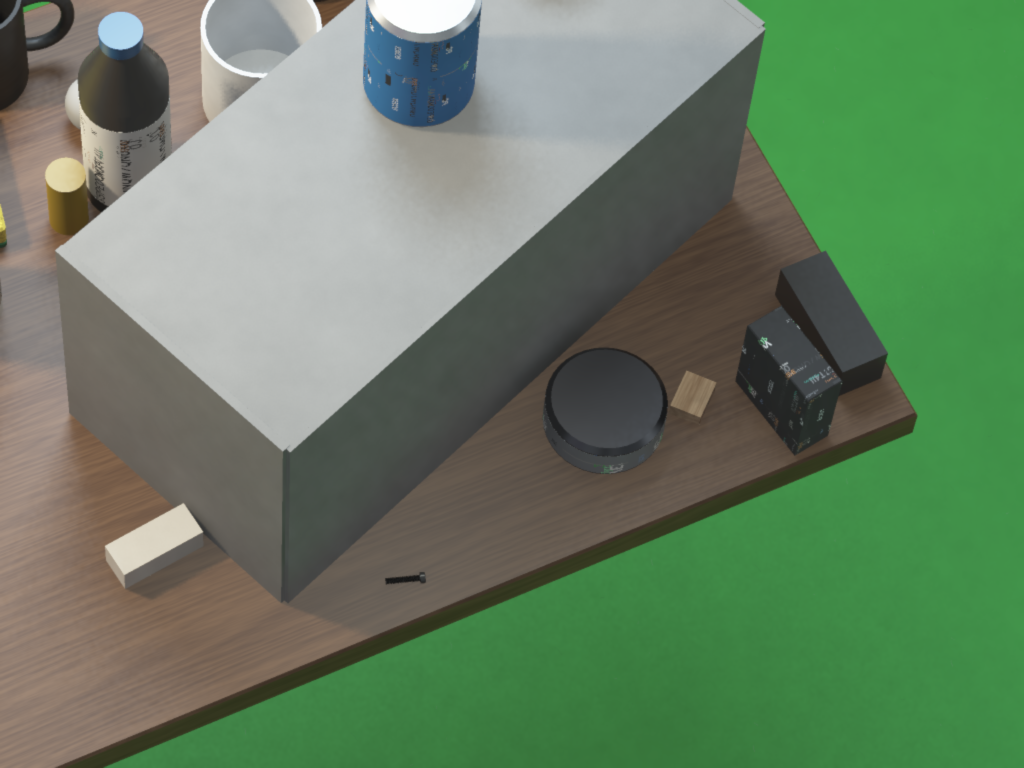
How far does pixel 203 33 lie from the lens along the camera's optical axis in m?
2.84

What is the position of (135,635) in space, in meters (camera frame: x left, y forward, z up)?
(0.253, 2.724, -0.169)

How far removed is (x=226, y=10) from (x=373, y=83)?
27.6cm

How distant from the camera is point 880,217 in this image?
3.94 m

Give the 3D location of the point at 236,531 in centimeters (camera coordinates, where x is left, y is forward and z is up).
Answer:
(18.4, 271.0, -9.9)

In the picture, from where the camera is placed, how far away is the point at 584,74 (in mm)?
2693

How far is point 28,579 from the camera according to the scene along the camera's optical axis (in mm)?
2739

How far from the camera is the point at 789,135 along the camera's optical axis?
3975 millimetres

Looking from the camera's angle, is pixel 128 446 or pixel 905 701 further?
pixel 905 701

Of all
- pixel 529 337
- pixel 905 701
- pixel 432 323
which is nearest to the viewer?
pixel 432 323

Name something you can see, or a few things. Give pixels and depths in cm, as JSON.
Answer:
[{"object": "box", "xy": [788, 380], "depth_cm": 275.7}, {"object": "can", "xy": [605, 410], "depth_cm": 278.5}]

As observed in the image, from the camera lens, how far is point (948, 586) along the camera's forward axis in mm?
3750

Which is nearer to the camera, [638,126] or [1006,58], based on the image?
[638,126]

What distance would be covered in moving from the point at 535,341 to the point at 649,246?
11.9 centimetres

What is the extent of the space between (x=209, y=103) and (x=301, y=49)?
0.22 m

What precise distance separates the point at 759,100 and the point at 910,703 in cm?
65.6

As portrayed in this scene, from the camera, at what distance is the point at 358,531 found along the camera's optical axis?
2756mm

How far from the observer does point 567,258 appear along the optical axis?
2.71 meters
